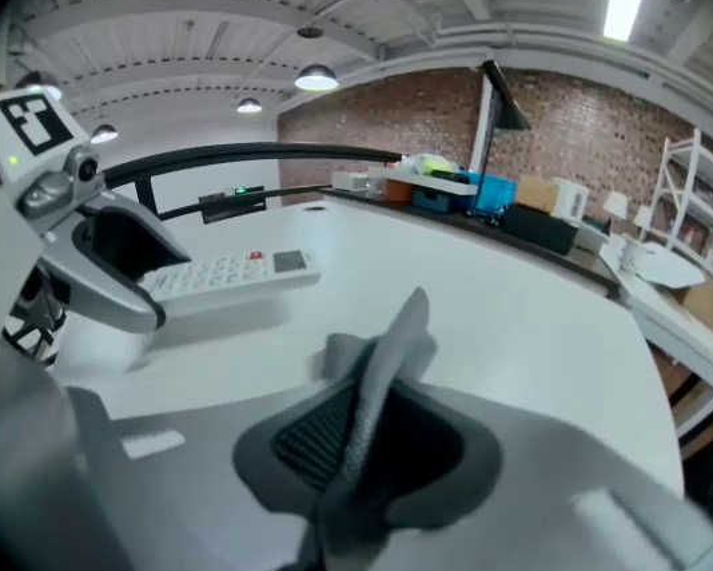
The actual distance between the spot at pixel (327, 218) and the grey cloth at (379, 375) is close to 40 centimetres.
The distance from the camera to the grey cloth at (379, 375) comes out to 10 centimetres.
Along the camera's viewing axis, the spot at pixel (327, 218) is 44 centimetres out.
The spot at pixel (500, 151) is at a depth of 174 centimetres.
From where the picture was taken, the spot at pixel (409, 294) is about 21 centimetres away.
